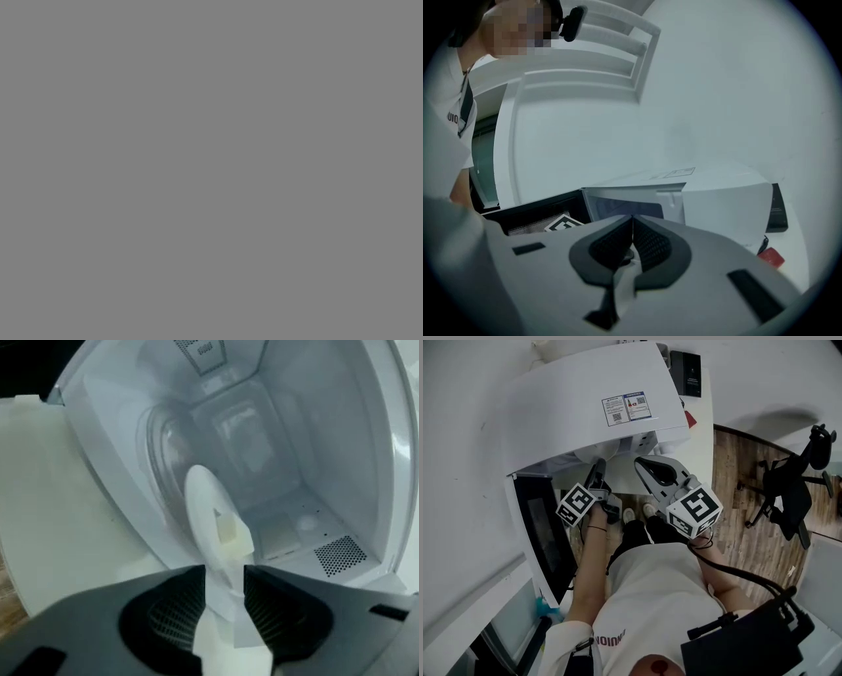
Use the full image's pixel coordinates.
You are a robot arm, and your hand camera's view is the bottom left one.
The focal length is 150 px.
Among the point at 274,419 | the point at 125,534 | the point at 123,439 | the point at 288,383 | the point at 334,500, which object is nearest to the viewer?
the point at 123,439

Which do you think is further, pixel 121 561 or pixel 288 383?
pixel 288 383

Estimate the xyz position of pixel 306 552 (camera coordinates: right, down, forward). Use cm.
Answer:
(12.7, 6.2, 17.0)

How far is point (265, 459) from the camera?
0.936 ft

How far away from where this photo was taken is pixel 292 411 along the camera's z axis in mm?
183

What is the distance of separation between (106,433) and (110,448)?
1.1 cm

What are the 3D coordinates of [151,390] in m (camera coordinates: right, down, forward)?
(-0.066, -0.125, 0.127)

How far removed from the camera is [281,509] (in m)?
0.272

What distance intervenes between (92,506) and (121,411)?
3.06 inches

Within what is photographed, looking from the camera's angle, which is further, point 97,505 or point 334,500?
point 334,500

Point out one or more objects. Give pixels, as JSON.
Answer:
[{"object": "white plate", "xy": [205, 510]}]

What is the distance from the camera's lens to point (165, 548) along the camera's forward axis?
0.377 ft

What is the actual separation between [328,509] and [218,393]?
11.33 inches

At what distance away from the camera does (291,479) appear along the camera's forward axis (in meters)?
0.292

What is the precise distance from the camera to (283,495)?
1.019 feet

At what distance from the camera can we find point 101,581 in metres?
0.091

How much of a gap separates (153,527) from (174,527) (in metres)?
0.015

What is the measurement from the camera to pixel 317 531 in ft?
0.593
